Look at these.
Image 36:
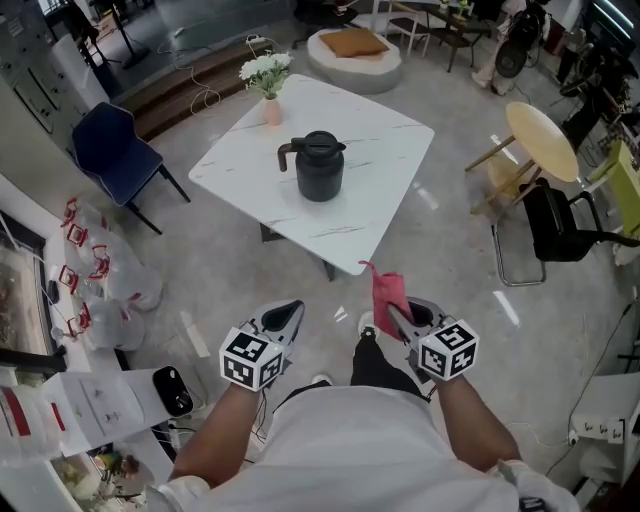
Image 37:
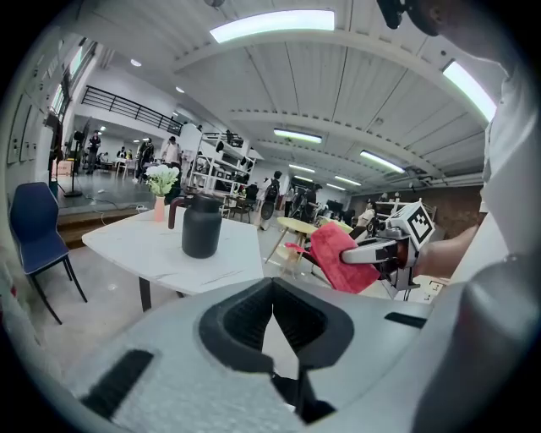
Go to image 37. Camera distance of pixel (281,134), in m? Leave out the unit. 2.9
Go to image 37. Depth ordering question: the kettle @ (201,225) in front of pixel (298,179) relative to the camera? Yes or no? Yes
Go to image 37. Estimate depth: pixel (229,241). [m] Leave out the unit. 0.6
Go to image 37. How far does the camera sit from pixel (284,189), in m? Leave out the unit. 5.1
